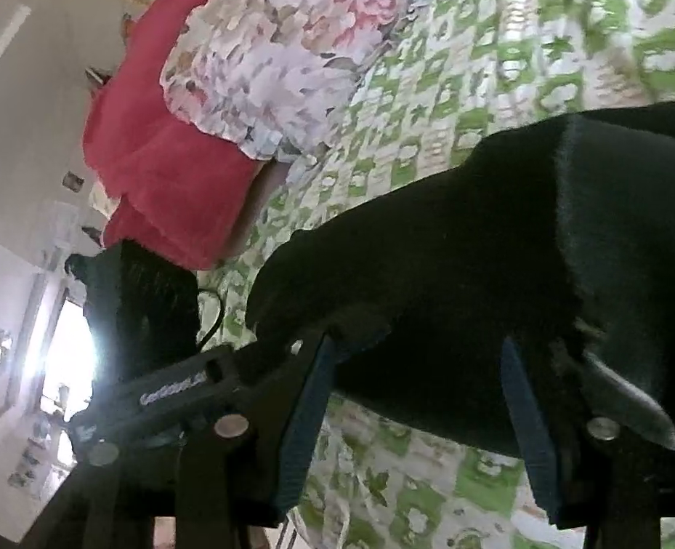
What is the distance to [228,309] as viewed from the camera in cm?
62.5

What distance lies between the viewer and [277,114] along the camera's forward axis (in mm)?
544

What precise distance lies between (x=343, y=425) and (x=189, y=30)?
1.758 ft

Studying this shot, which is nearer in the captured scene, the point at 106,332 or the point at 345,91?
the point at 106,332

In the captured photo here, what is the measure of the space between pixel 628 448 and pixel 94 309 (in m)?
0.205

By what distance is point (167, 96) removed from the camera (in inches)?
21.68

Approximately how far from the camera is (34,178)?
2459mm

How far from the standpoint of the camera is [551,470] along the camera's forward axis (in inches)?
2.70

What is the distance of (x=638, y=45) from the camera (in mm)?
159

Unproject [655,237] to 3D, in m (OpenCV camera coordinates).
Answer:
(0.080, -0.008, 0.093)

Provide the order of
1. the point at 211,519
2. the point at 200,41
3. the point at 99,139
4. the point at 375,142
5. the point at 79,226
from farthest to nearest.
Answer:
the point at 79,226 > the point at 99,139 > the point at 200,41 > the point at 375,142 > the point at 211,519

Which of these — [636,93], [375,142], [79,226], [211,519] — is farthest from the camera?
[79,226]

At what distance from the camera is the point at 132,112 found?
0.602 m

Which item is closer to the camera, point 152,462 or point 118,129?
point 152,462

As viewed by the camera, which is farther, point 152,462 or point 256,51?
point 256,51

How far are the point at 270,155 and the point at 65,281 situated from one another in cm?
283.0

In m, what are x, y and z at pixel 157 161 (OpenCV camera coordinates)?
(-0.254, -0.148, 0.571)

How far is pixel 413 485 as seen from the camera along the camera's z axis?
21.6 centimetres

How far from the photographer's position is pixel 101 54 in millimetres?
1903

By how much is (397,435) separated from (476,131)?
0.200 m

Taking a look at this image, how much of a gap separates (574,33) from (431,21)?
225mm

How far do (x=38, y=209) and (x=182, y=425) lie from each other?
10.393ft

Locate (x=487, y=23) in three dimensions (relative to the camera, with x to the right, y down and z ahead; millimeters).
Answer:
(113, -198, 299)
